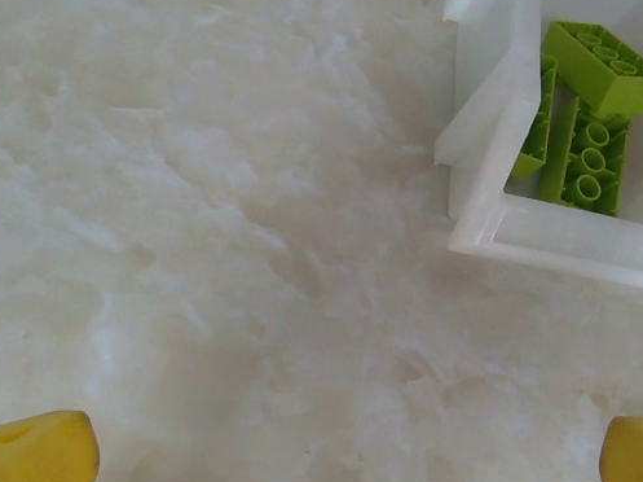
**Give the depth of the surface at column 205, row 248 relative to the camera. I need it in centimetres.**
Around 21.7 centimeters.

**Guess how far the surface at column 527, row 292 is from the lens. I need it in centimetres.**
Around 24.0 centimeters.

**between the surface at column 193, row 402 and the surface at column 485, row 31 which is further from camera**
The surface at column 485, row 31.

